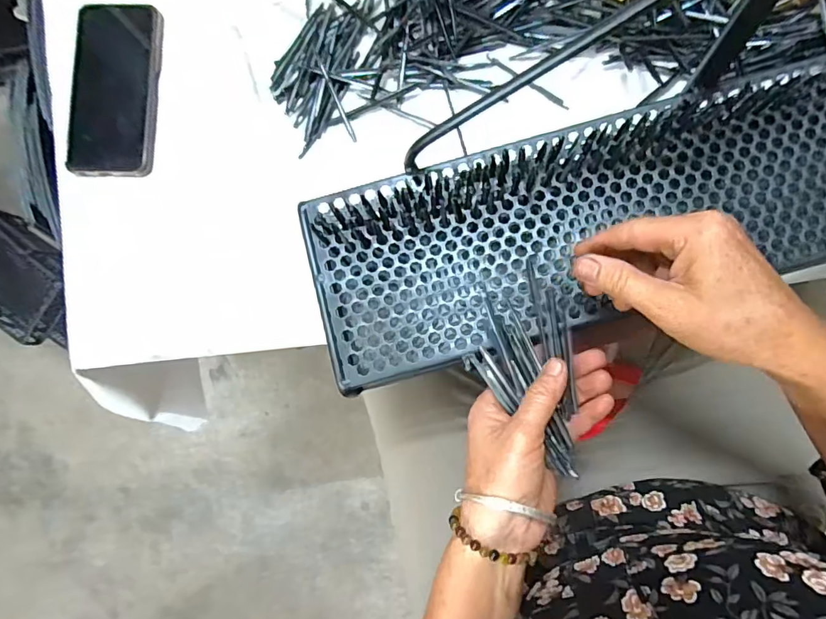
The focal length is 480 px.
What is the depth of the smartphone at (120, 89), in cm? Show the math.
Edge pixels: (122, 5), (108, 175)
True span across the line of sight ≈ 16.0 cm
Span in the image = sqrt((122 - 108)^2 + (175 - 5)^2) = 171 px
Distance from the camera = focal length * true span / span in the image = 480 * 16.0 / 171 = 44.9 cm
